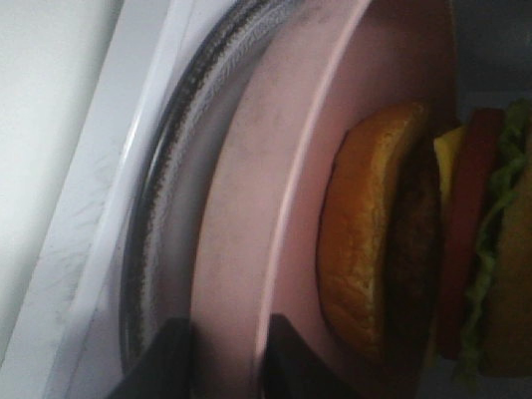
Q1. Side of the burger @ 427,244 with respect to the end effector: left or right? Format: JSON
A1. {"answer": "right"}

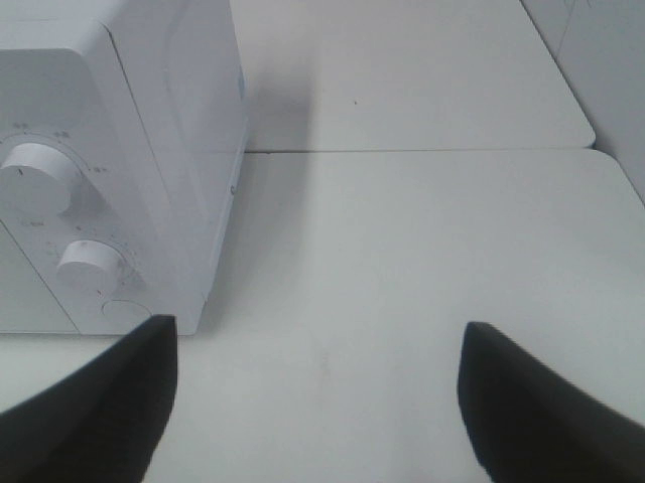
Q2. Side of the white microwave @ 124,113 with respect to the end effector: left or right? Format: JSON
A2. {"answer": "left"}

